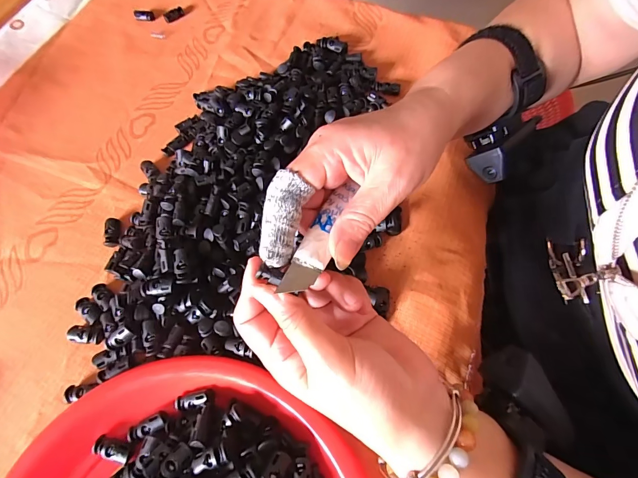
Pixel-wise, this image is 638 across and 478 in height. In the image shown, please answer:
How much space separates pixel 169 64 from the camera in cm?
42.5

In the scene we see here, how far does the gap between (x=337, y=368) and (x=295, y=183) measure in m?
0.10

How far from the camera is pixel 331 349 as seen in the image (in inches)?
6.79

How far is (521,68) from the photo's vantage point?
24.6cm

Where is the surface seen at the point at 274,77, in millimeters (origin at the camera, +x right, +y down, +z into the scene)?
(-50, -183, 387)

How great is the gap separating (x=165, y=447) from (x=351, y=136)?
23.5cm

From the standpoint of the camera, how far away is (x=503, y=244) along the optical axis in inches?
13.22

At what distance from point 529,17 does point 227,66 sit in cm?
31.7

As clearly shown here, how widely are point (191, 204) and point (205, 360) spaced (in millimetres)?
130

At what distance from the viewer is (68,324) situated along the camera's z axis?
294 millimetres

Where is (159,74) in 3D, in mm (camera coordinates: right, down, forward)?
(-194, -200, 416)

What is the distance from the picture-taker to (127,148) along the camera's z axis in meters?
0.37

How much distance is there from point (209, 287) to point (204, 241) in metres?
0.04

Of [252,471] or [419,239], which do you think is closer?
[252,471]

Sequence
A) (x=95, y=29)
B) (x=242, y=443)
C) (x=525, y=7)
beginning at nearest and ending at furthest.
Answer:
1. (x=242, y=443)
2. (x=525, y=7)
3. (x=95, y=29)

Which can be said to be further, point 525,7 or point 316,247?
point 525,7

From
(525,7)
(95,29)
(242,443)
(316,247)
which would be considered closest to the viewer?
(316,247)

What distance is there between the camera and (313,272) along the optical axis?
18.7 centimetres

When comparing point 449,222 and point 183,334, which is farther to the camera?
point 449,222

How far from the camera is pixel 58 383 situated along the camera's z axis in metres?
0.28

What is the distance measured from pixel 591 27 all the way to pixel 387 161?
0.678 feet

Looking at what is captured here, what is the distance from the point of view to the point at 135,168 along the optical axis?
358mm

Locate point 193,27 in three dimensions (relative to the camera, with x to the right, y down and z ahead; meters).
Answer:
(-0.165, -0.277, 0.447)
